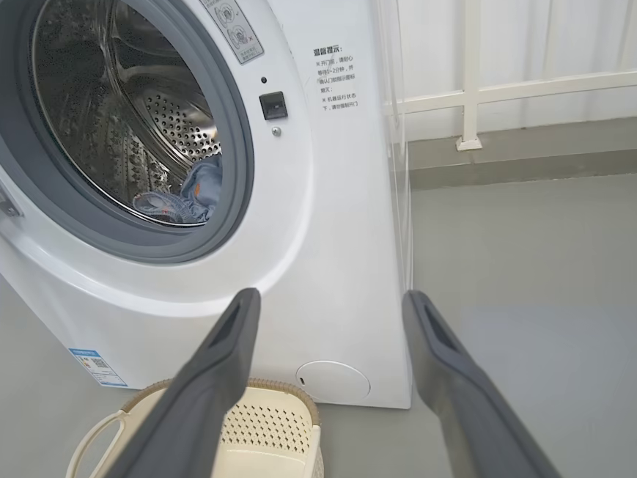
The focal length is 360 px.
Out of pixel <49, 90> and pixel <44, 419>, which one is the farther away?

pixel <44, 419>

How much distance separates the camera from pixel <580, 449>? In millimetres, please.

421

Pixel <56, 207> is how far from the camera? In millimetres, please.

435

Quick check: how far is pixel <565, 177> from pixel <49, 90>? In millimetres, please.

1136

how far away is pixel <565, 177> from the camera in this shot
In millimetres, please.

959

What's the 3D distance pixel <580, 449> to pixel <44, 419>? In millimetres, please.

855

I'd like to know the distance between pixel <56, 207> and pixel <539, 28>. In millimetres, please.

1113

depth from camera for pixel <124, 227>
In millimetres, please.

468

